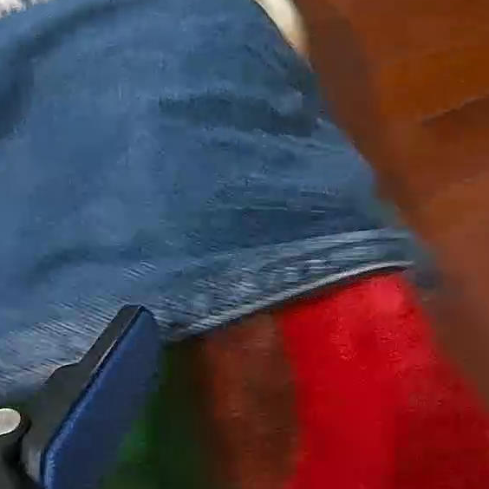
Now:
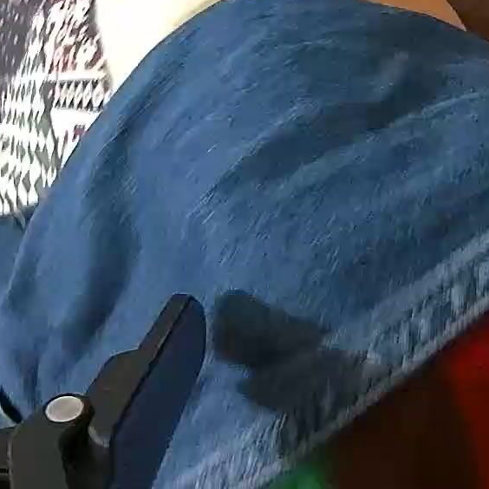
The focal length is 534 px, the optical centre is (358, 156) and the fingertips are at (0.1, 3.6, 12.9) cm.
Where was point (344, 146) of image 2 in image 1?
[246, 130]
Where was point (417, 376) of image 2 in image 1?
[252, 317]
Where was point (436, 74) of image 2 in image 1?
[313, 120]
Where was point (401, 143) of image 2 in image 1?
[288, 150]
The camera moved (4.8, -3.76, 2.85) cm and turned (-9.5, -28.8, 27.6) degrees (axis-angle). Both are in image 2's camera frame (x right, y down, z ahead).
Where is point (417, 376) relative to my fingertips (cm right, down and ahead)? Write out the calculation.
Same point in image 1: (252, 317)
Lens distortion: significant, but it mostly cancels in the depth
With the camera's turn undone = (252, 317) rotated by (9.5, 28.8, -27.6) degrees = (585, 197)
Disparity in y = 197 - 376 = -179 px
Pixels from centre = 197 - 156 = 41 px
Depth = (focal length * move down - pixels from centre * move ahead) / disparity = (534 * (-3.76) - 41 * 2.85) / (-179) = (-2007.84 - 116.85) / (-179) = -2124.69 / (-179) = 11.9 cm
Right of the camera: about 1.4 cm
Down from the camera: about 5.2 cm
From the fingertips = (right, down, depth) - fingertips = (1.4, 5.2, 11.9) - (0.1, 3.6, 12.9) = (1.3, 1.6, -1.0) cm
Is that point where the fingertips would close? maybe
